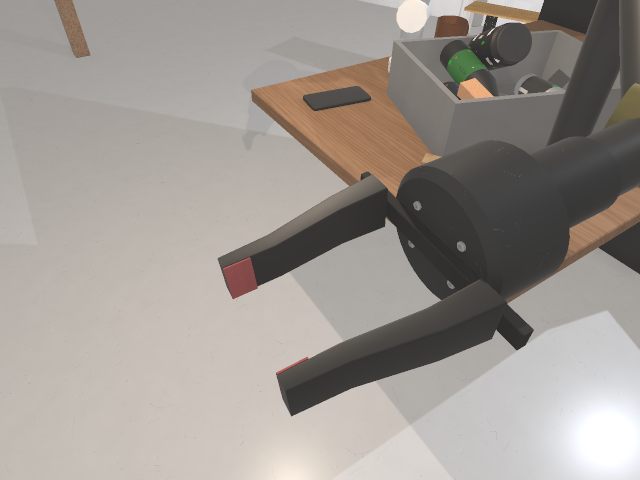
As the crow flies, the jar near (502, 45) to the point at (294, 59) is 215.5cm.
The phone near (336, 98) sits 97.5cm from the camera.
The camera sees the point at (263, 196) at a depth of 174.4cm.
